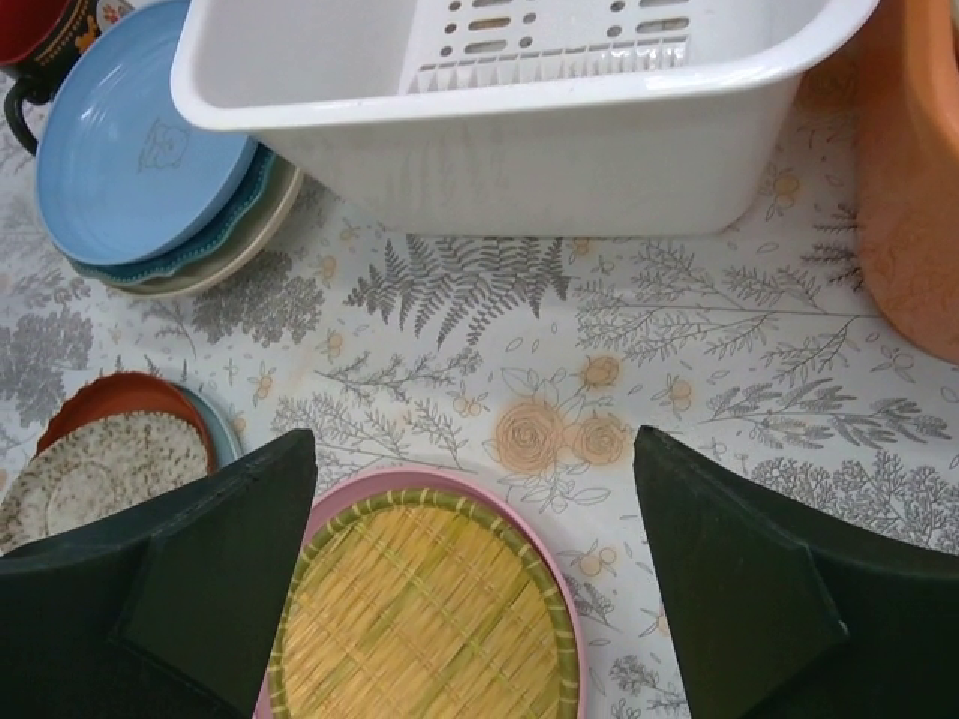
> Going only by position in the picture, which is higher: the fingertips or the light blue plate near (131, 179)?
The light blue plate near (131, 179).
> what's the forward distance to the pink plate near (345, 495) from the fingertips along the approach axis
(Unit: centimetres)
Around 8.2 cm.
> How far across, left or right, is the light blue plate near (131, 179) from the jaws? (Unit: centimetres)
25.1 cm left.
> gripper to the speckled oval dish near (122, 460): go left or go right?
Left.
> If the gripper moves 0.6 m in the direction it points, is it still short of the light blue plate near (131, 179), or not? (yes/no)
No.
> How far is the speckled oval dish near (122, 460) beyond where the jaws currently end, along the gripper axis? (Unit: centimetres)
Around 13.5 cm.
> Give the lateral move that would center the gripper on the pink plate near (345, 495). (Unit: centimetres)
7.8 cm left.
